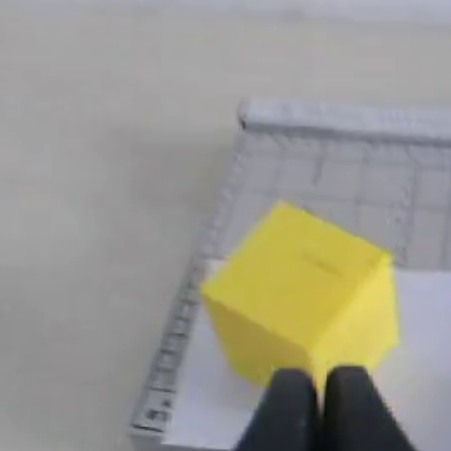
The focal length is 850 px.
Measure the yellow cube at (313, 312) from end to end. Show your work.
Real span ≈ 8.2 cm
Edges: (239, 247), (373, 366)
Span in the image = √((373 − 239)² + (366 − 247)²) = 179 px
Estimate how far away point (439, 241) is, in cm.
44.1
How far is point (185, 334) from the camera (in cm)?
42.3
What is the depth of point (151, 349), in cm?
46.5
